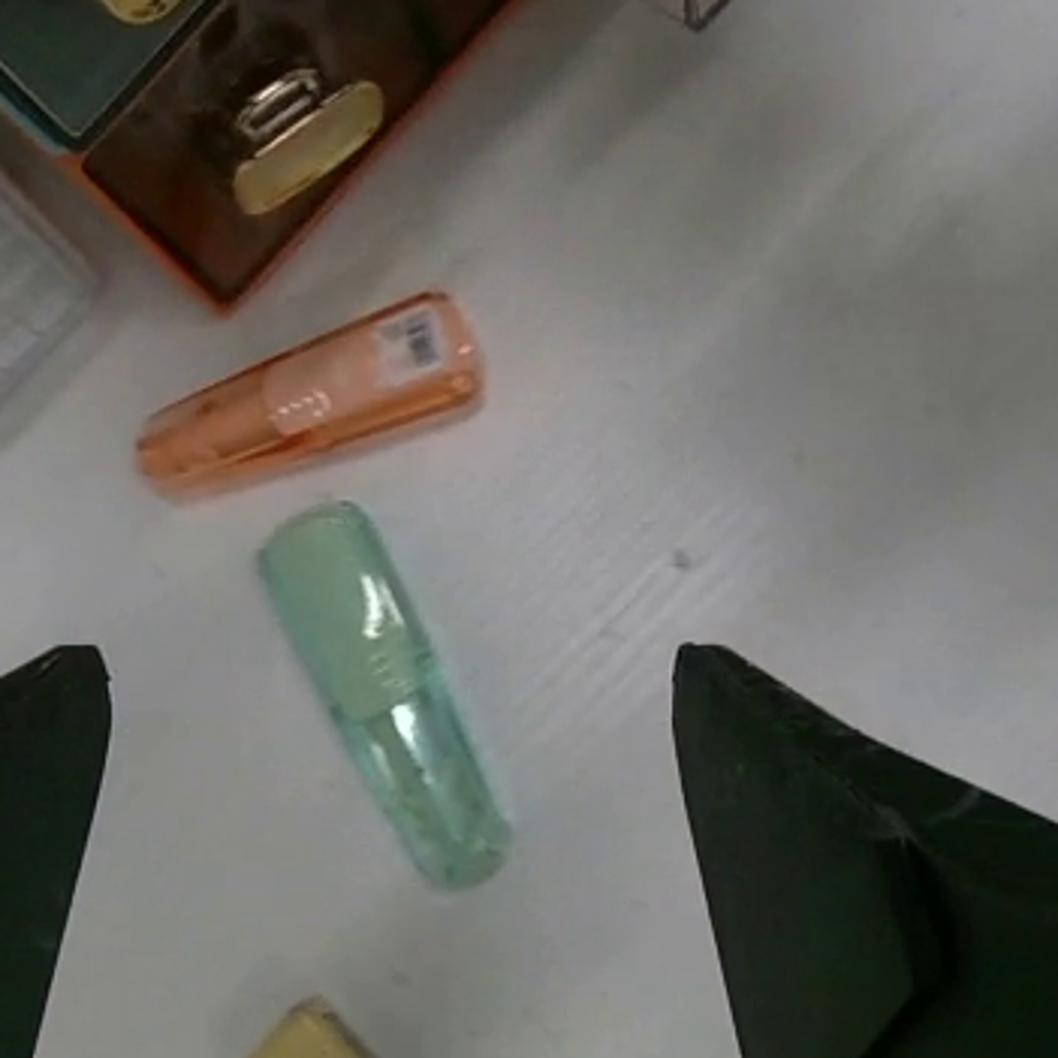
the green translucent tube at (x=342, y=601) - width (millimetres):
25
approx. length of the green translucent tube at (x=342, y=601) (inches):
3
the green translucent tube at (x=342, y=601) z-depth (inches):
10
